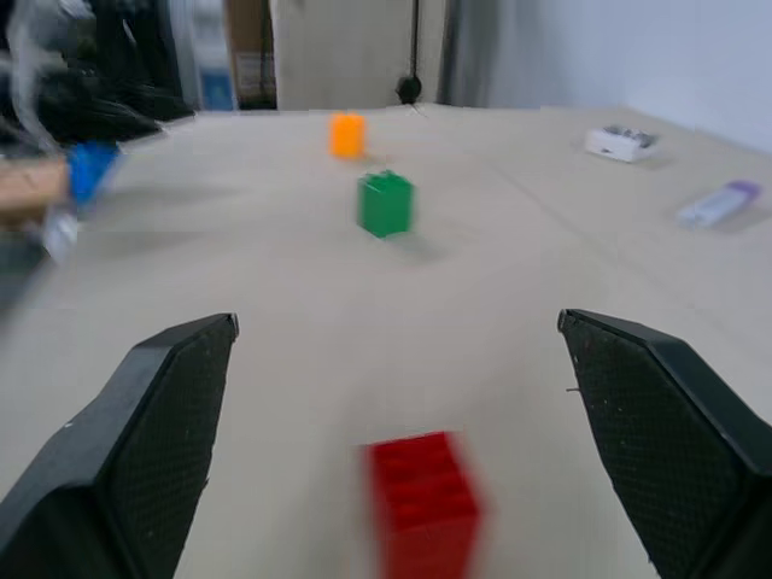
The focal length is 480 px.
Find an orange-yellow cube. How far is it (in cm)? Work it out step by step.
Location: (346, 127)
Endpoints: (348, 113), (348, 158)
Size in the image = 158 - 113 = 45 px
Actual size ~ 4.9 cm
Depth = focal length * actual size / size in the image = 480 * 4.9 / 45 = 52.3 cm
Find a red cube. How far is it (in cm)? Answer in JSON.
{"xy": [427, 512], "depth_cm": 13.8}
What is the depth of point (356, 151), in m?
0.54
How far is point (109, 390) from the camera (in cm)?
6.7
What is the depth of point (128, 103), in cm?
36.7
